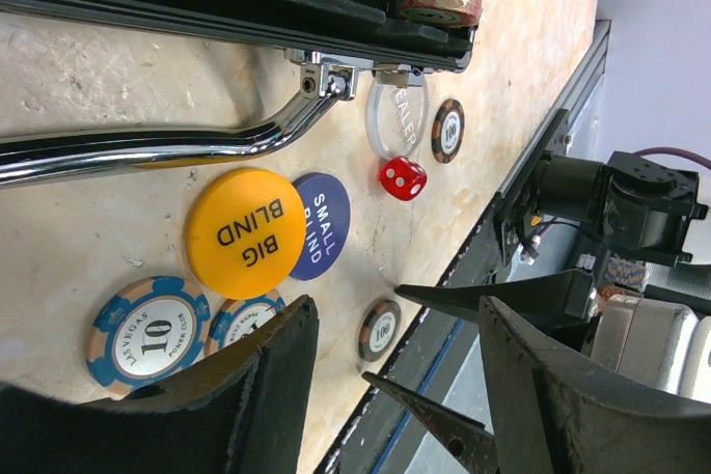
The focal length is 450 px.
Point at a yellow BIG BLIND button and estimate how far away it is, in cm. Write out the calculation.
Pixel: (245, 227)
Edge pixels: (211, 289), (280, 175)
Size in the image = sqrt((280 - 211)^2 + (289 - 175)^2) = 133 px
True size ≈ 4.8 cm
Distance from the camera = focal length * true size / size in the image = 450 * 4.8 / 133 = 16.2 cm
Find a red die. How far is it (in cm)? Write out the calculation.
Pixel: (401, 175)
Edge pixels: (384, 166), (420, 190)
Size in the image = sqrt((420 - 384)^2 + (190 - 166)^2) = 43 px
True size ≈ 2.2 cm
Distance from the camera = focal length * true size / size in the image = 450 * 2.2 / 43 = 23.0 cm
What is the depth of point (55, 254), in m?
0.115
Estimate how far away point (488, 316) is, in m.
0.132
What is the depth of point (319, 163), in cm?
19.3
